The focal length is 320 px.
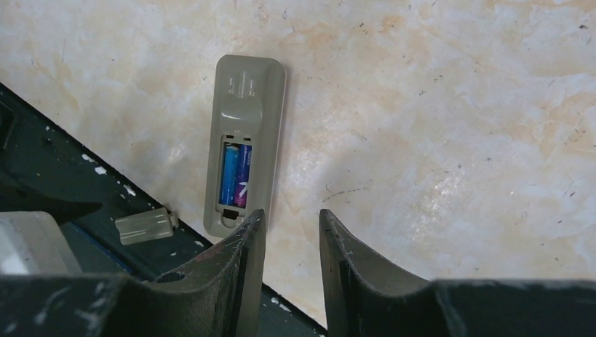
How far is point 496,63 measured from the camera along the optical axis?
19.5 centimetres

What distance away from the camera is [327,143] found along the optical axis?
225 mm

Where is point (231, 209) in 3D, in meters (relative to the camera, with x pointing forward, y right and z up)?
(0.226, -0.047, -0.030)

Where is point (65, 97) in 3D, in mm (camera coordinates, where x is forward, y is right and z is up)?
(270, -200, 61)

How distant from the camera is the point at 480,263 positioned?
21.1 centimetres

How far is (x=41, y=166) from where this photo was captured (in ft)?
0.924

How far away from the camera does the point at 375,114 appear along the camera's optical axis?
0.706 ft

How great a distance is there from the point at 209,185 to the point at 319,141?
0.086 metres

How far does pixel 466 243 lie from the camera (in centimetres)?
21.2

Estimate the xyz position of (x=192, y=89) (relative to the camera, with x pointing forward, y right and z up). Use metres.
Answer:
(0.243, -0.081, 0.061)

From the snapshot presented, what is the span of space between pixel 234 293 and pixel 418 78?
0.610 feet

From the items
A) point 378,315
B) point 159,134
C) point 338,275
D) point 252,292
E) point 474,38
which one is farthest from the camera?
point 159,134

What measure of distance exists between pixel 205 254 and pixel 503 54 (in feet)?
0.688

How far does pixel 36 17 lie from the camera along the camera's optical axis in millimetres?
267

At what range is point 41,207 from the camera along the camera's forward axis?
0.197 metres

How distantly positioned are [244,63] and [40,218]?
14.4cm

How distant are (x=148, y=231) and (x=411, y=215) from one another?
20.8cm

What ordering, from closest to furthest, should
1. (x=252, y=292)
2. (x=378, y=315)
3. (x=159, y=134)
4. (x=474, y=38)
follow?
(x=378, y=315) < (x=252, y=292) < (x=474, y=38) < (x=159, y=134)

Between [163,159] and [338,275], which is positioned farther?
[163,159]

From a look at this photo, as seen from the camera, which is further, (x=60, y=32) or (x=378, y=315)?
(x=60, y=32)

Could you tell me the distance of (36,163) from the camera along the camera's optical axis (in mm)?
283

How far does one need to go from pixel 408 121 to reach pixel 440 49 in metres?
0.049

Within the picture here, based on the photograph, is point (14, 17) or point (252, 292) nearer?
point (252, 292)
